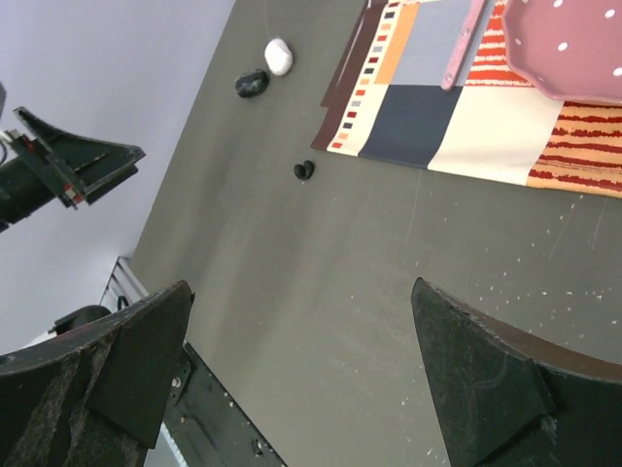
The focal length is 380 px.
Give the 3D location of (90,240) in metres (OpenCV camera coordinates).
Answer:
(-0.452, 0.008, 0.777)

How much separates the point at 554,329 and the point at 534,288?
3.2 cm

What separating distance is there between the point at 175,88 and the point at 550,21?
2.213 feet

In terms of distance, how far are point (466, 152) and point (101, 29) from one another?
0.669m

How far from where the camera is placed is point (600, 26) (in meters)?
0.289

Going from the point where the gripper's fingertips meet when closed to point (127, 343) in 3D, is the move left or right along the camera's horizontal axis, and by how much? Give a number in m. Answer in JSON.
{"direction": "left", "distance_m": 0.043}

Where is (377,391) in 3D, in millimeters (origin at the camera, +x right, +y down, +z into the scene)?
(62, 143, 351)

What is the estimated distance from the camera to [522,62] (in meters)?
0.315

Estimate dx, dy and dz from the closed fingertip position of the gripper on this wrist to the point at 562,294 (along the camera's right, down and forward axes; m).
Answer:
(0.186, 0.021, 0.124)

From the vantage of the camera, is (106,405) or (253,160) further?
(253,160)

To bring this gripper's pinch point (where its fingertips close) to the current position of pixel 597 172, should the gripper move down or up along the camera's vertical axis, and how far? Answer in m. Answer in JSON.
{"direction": "up", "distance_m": 0.065}

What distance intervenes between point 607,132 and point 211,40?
74.4cm

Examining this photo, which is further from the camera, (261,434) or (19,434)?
(261,434)

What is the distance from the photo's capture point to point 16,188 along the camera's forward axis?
0.397 metres

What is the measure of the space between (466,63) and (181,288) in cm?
35.7

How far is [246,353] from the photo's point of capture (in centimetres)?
48.4

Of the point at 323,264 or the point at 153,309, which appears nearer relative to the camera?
the point at 153,309

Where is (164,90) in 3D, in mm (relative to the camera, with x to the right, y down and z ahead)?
(-295, -294, 765)

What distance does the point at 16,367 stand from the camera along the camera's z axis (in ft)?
0.224

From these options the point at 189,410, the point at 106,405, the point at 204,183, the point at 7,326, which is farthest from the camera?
the point at 7,326

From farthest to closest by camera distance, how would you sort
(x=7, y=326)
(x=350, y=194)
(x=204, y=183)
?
(x=7, y=326), (x=204, y=183), (x=350, y=194)

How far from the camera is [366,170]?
1.387ft

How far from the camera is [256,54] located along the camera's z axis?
0.648 meters

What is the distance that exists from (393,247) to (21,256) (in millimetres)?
707

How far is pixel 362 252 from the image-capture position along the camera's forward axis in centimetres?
40.1

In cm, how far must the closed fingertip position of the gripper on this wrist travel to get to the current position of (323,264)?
28.5

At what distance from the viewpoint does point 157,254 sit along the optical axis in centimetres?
71.4
